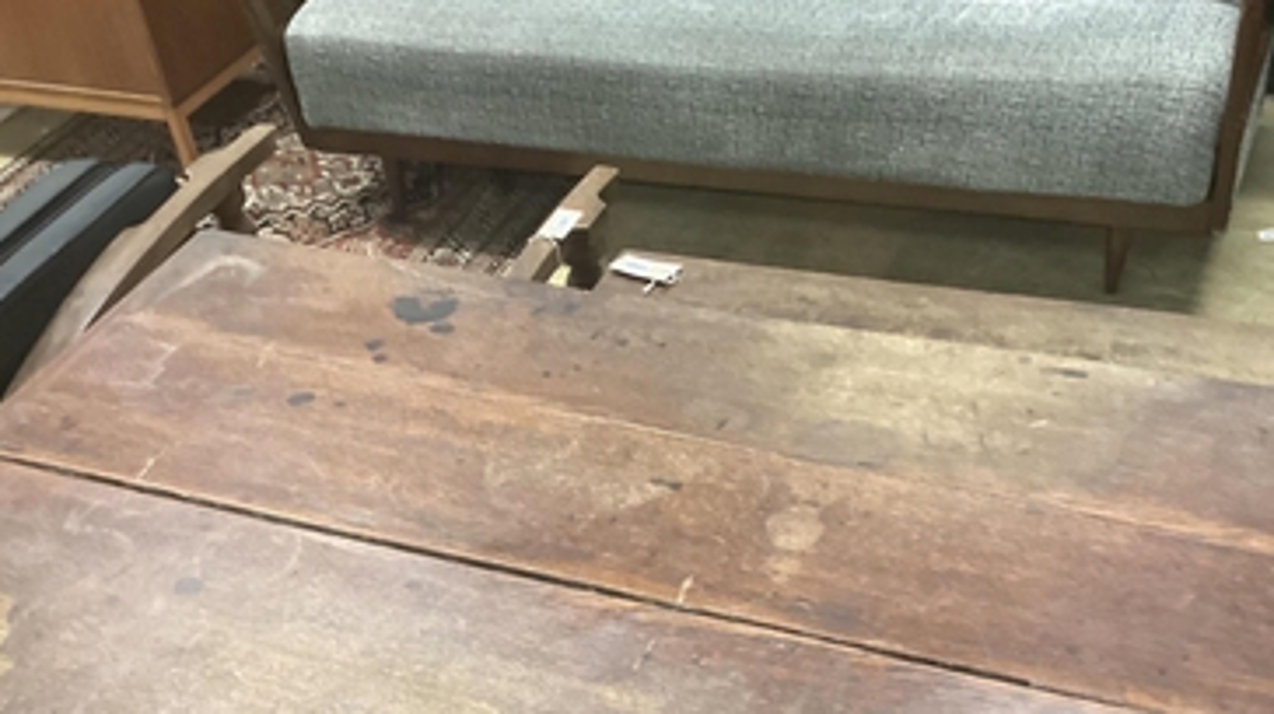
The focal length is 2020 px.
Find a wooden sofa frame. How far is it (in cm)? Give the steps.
Pixel: (775, 183)
Opposite edges: (285, 106), (1237, 169)
Apparent size = √((1237 − 285)² + (169 − 106)²) = 954 px
Actual size ≈ 184.6 cm
Distance from the camera = focal length × actual size ÷ apparent size = 2020 × 184.6 ÷ 954 = 390.9 cm
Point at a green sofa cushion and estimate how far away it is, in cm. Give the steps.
Pixel: (792, 75)
Opposite edges: (288, 54), (1219, 96)
Apparent size = √((1219 − 288)² + (96 − 54)²) = 932 px
Actual size ≈ 186.1 cm
Distance from the camera = focal length × actual size ÷ apparent size = 2020 × 186.1 ÷ 932 = 403.3 cm
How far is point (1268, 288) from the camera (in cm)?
406.7
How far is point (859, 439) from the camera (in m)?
2.327
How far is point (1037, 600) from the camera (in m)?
2.179
